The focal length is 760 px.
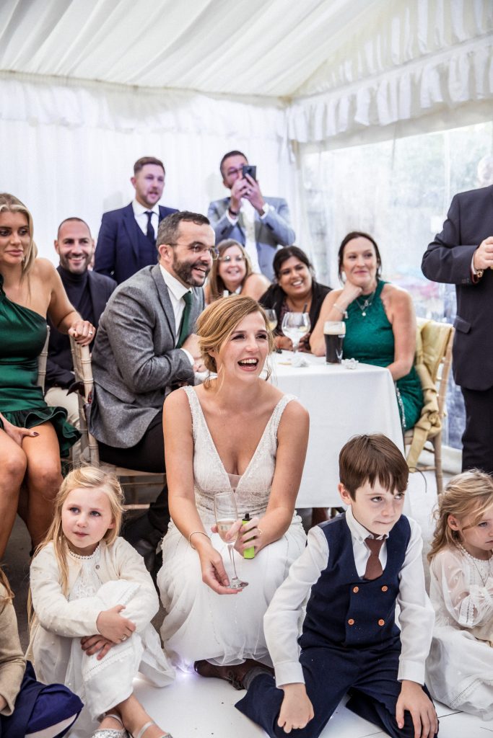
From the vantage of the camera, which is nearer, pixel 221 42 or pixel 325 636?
pixel 325 636

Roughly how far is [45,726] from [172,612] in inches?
20.0

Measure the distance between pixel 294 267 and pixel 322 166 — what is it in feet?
6.89

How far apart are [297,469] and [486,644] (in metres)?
0.69

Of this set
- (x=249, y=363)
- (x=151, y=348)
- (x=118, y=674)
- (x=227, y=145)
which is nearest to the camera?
(x=118, y=674)

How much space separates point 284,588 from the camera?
6.25 ft

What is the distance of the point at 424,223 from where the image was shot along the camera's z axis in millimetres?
4734

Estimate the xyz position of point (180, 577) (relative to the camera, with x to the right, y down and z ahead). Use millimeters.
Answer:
(-184, 577, 2113)

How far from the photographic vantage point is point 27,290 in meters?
2.82

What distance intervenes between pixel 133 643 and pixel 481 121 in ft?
11.2

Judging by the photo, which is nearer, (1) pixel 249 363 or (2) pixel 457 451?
(1) pixel 249 363

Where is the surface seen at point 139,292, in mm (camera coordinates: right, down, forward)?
(-408, -293, 2918)

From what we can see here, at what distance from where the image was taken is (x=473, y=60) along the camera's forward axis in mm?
3998

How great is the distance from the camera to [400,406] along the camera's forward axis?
10.9ft

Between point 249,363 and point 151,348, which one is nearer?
point 249,363

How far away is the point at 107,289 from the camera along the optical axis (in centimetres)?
432

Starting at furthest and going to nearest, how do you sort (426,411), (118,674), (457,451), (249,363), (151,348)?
(457,451)
(426,411)
(151,348)
(249,363)
(118,674)

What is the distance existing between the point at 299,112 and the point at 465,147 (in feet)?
5.77

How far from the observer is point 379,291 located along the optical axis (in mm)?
3566

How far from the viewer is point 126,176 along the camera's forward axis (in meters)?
5.42

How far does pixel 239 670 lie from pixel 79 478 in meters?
0.70

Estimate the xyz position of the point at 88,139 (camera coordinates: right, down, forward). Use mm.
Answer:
(-1085, -1578, 5250)

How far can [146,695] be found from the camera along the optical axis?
6.84 ft
